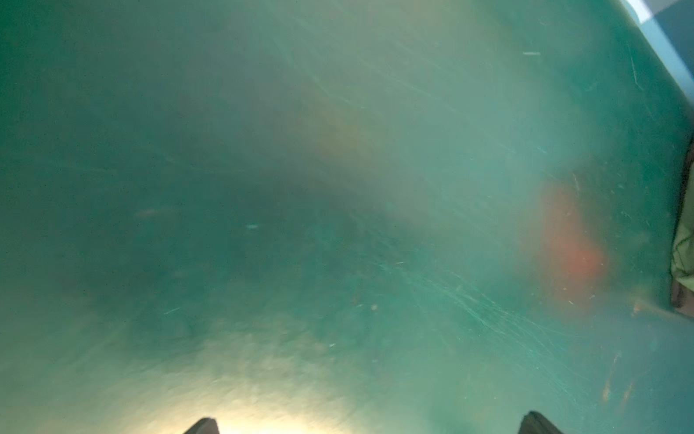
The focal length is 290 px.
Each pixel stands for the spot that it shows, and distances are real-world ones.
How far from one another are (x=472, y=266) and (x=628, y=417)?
304 mm

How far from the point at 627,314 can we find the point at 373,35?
38.7 centimetres

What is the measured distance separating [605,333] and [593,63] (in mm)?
263

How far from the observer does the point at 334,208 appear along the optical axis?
0.586 ft

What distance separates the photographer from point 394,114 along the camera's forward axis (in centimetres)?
19.9

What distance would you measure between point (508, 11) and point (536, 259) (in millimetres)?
197

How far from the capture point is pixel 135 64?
0.147 metres

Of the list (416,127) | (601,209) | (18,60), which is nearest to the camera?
(18,60)

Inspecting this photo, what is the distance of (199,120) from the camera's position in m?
0.155

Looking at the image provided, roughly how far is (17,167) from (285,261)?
11.2cm

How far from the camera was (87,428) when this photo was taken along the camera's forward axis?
129 millimetres

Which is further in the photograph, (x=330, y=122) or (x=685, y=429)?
(x=685, y=429)

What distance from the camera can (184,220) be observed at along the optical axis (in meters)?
0.149

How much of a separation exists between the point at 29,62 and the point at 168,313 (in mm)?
110

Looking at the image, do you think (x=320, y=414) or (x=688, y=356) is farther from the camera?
(x=688, y=356)

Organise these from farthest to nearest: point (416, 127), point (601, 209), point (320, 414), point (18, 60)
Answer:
1. point (601, 209)
2. point (416, 127)
3. point (320, 414)
4. point (18, 60)

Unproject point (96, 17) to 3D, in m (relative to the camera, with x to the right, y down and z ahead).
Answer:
(-0.108, -0.080, 0.144)

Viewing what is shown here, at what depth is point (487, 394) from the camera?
21.8 cm

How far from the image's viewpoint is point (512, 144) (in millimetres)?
243

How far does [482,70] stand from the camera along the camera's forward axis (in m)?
0.233

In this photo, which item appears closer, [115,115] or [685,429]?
[115,115]

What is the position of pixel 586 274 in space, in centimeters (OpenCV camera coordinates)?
(24.3, 5.4, 27.8)

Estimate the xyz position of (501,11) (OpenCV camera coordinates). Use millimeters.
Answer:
(127, -156, 245)
